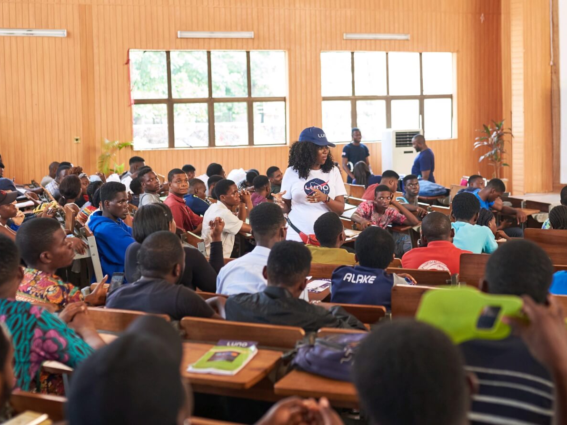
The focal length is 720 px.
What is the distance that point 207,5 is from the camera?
13.3m

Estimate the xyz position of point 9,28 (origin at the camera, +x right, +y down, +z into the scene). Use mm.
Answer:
(-4610, -3093, 12326)

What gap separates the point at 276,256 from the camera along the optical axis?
300 centimetres

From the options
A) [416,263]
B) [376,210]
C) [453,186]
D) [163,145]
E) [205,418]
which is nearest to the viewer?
[205,418]

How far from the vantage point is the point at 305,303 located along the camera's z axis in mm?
2999

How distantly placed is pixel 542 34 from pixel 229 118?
20.3 ft

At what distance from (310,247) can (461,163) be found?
443 inches

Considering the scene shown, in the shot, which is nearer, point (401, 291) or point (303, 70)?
point (401, 291)

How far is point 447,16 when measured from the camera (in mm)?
14887

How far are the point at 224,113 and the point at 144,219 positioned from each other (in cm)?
970

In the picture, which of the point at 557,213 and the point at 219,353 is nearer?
the point at 219,353

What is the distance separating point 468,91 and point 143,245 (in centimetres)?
1300

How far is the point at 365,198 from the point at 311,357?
5504mm

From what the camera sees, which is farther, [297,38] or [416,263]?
[297,38]

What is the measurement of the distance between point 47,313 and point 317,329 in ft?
3.43

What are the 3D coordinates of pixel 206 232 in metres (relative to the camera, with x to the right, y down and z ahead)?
(-0.64, 0.17, 6.02)

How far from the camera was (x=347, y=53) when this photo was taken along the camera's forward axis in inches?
568

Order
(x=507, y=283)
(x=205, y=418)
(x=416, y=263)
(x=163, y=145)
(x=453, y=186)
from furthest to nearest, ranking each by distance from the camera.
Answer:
(x=163, y=145) > (x=453, y=186) > (x=416, y=263) > (x=205, y=418) > (x=507, y=283)

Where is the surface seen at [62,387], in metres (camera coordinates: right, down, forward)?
(-0.88, 0.69, 2.89)

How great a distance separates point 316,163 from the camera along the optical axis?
561 centimetres

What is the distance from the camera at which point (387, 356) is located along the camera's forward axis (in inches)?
51.6

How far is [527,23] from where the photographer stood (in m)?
13.5

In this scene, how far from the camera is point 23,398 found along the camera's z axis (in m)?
2.13
